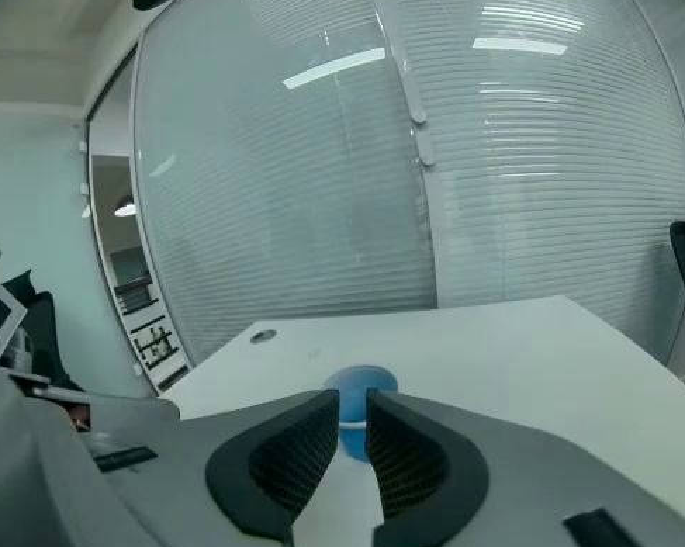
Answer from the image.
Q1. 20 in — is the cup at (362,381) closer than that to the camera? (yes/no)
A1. Yes

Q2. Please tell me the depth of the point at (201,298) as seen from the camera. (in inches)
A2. It's about 28.1 in away.

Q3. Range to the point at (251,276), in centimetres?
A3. Around 62.1 cm.

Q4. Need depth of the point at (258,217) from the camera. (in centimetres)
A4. Its depth is about 56.5 cm.

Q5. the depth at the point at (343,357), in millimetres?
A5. The depth is 336 mm.

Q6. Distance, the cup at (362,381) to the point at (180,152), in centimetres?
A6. Around 88.4 cm, point to point.

